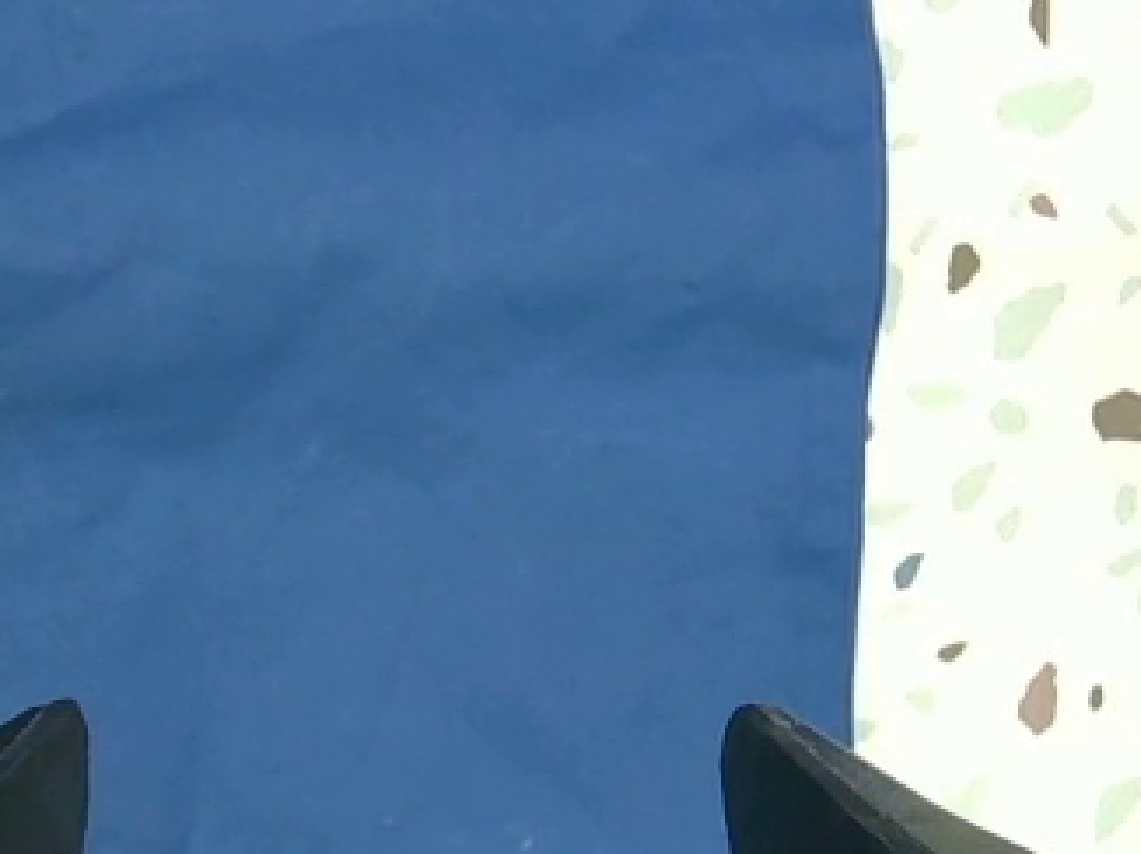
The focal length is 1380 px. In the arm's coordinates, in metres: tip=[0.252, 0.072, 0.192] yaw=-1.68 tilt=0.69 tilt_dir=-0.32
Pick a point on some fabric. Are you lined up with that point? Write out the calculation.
Fabric: pixel (197, 222)
Going straight down, the gripper lands at: (281, 498)
Error right in the image ≈ -0.018 m
Error up in the image ≈ 0.061 m
Image right, in the arm's axes = (cos(yaw), sin(yaw)) = (cos(-1.68), sin(-1.68)) = (-0.109, -0.994)
Image up, in the arm's axes = (-sin(yaw), cos(yaw)) = (0.994, -0.109)
Move = error right × image right + error up × image up = -0.018 × (-0.109, -0.994) + 0.061 × (0.994, -0.109) = (0.063, 0.011) m
New position = tip + move = (0.252, 0.072) + (0.063, 0.011) = (0.315, 0.083) m
Distance to move = √(0.063² + 0.011²) = 0.064 m
Lined up (within 0.02 m)? 0.064 ≥ 0.02, so no
